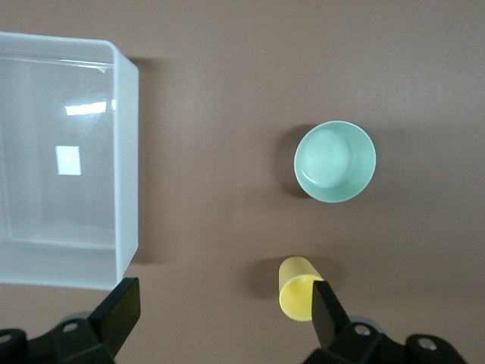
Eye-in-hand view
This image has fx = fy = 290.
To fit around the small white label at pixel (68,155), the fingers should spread four centimetres.
